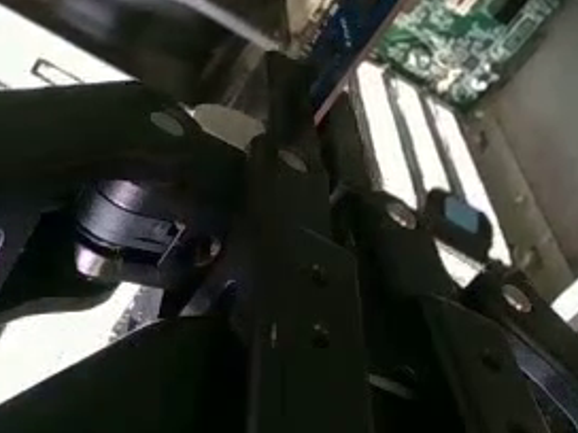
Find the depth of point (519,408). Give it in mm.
87

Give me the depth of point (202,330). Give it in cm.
9

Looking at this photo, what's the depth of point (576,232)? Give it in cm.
28

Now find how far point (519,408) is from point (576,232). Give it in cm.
21

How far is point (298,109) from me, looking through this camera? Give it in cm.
14

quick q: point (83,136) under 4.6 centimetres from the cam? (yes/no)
No.

